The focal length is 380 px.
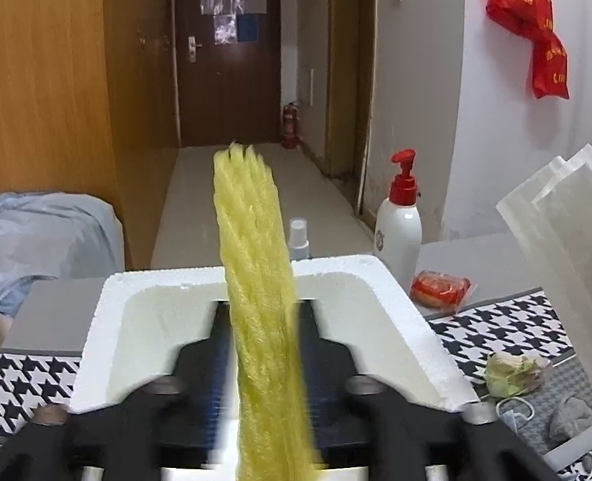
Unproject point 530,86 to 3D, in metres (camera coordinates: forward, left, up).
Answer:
(1.302, -1.008, 0.622)

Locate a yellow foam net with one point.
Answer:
[263,321]

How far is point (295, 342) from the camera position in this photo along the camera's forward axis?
4.29 inches

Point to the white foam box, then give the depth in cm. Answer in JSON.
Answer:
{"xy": [409, 309], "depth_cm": 20.9}

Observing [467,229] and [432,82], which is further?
[467,229]

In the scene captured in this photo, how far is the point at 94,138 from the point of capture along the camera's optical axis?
1169 mm

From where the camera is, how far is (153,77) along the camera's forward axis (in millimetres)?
2050

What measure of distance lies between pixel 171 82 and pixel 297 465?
11.537ft

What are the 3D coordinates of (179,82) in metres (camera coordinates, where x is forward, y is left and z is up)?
(3.356, 1.111, 1.526)

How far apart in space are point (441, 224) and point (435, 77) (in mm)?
607

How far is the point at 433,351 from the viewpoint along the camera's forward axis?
0.18m

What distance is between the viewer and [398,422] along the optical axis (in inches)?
2.78

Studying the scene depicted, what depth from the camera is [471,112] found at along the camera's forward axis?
1310 millimetres

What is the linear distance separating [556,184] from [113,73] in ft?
4.58

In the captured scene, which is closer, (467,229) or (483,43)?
(483,43)

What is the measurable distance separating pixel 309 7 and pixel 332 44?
0.69 metres

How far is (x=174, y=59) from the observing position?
3247 mm

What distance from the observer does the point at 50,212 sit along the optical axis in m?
1.11

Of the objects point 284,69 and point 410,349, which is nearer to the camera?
point 410,349
